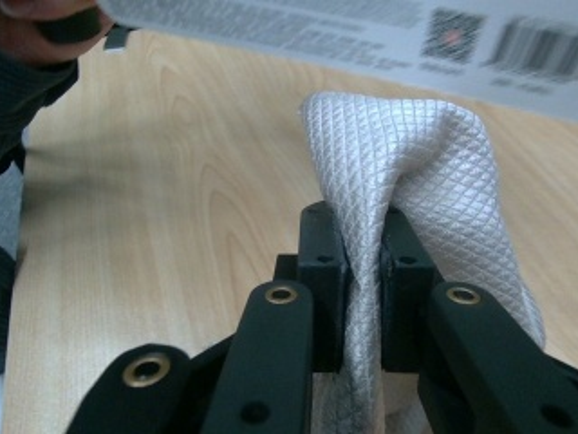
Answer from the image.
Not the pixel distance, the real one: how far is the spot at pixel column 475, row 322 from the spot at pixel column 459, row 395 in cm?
1.2 cm.
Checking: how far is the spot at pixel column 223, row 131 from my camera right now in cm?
31.0 cm.
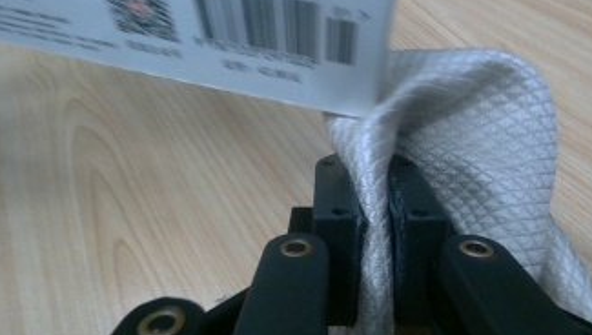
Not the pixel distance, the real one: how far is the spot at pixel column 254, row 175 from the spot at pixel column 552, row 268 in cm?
13.2 cm.
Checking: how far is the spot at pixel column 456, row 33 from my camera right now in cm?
22.6 cm.
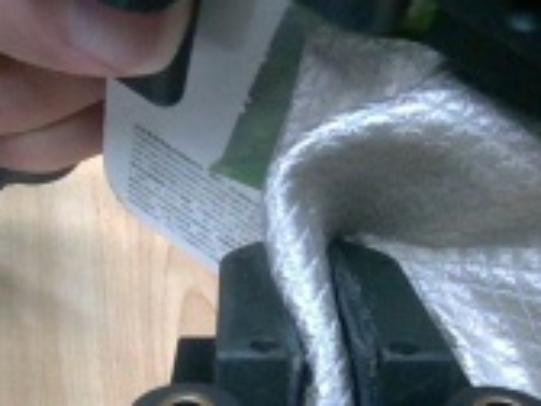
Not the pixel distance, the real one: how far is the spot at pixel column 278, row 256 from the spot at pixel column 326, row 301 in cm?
0.8 cm.
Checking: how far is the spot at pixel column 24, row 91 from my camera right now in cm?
13.4 cm.
